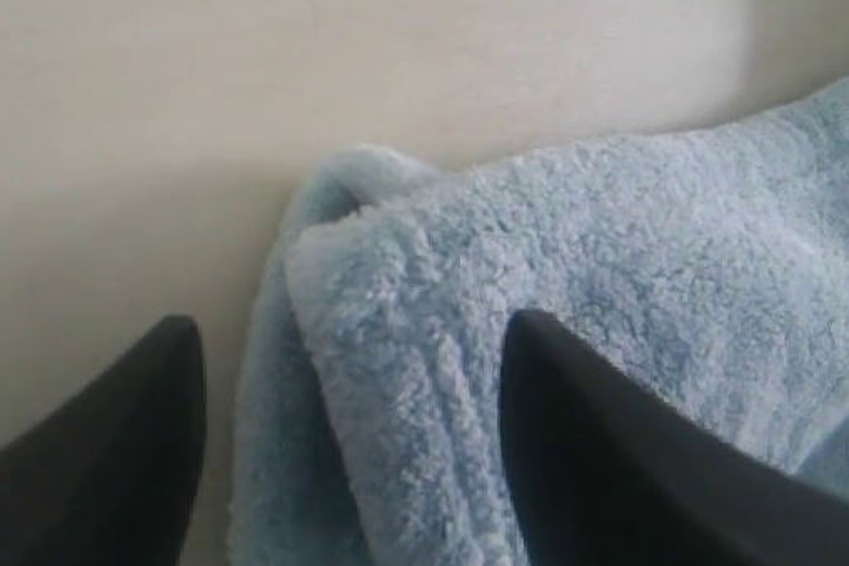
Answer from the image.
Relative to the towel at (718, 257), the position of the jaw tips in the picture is lower.
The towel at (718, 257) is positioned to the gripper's right.
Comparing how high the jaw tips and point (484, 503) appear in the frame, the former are higher.
